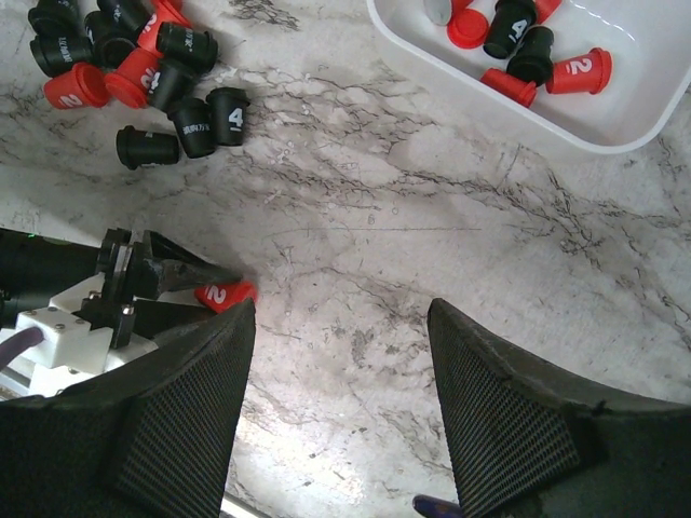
Operator: What's the camera depth reading for the basket at (621, 108)?
(A) 22.7 inches (B) 14.3 inches (C) 36.2 inches
Robot: (B)
Operator: depth from camera for pixel (627, 180)
(A) 7.1 inches (B) 29.3 inches (C) 14.4 inches
Robot: (C)
Operator: What's the 3D distance the basket at (621, 108) to pixel (627, 180)?
(A) 2.5 inches (B) 1.3 inches
Robot: (A)
Operator: Which of the two, pixel (635, 327) or pixel (203, 405), is further from the camera?
(A) pixel (635, 327) (B) pixel (203, 405)
Robot: (A)
Operator: Could you estimate how far pixel (89, 406) is from the camera?
(A) 11.8 inches (B) 2.5 inches (C) 5.4 inches
Robot: (B)
Operator: what is distance of pixel (409, 305) to the camera
(A) 14.1 inches (B) 8.6 inches (C) 23.2 inches
Robot: (A)
